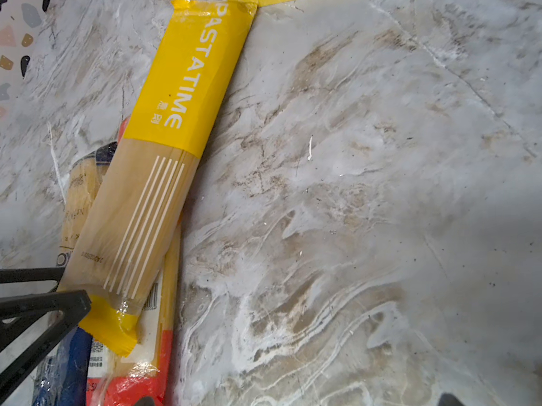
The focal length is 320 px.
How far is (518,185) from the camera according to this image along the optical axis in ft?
0.55

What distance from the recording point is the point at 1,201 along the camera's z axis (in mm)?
542

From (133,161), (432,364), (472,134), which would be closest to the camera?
(432,364)

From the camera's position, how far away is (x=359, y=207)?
8.47 inches

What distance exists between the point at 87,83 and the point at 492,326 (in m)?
0.55

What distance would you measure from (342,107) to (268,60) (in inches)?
3.84

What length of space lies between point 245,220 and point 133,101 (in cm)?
24.1

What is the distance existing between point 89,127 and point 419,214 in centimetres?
43.0

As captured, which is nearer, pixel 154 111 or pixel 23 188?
pixel 154 111

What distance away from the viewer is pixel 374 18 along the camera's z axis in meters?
0.25

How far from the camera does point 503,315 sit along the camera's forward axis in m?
0.15

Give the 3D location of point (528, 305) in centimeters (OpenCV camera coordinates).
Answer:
(13.1, 4.9, 15.0)

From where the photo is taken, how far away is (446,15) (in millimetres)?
222

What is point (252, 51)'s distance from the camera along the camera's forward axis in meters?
0.32

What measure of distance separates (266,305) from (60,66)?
0.54m

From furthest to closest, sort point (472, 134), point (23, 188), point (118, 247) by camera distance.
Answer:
1. point (23, 188)
2. point (118, 247)
3. point (472, 134)

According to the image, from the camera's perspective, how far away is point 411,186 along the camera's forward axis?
200mm

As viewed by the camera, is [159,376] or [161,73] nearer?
[159,376]

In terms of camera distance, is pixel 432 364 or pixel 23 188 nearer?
pixel 432 364

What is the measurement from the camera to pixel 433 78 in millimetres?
214

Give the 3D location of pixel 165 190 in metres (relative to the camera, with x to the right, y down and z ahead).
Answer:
(-0.086, -0.008, 0.277)

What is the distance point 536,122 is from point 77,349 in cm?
38.3

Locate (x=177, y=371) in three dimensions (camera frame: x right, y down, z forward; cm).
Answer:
(-7.5, 12.9, 26.0)
